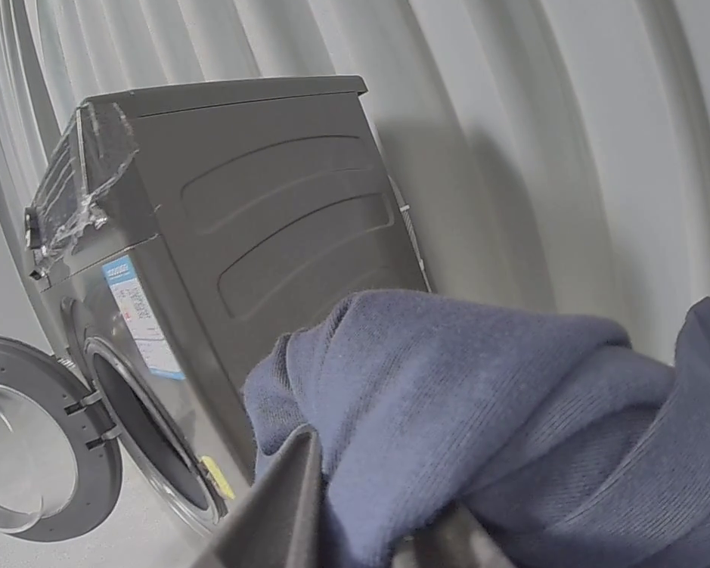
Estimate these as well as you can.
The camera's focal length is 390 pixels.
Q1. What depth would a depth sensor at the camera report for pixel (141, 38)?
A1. 0.986 meters

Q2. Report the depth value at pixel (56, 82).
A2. 1.247 meters

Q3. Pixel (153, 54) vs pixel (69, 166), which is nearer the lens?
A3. pixel (69, 166)

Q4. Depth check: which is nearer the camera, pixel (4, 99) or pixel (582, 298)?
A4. pixel (582, 298)

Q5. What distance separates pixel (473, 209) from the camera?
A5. 0.726 meters

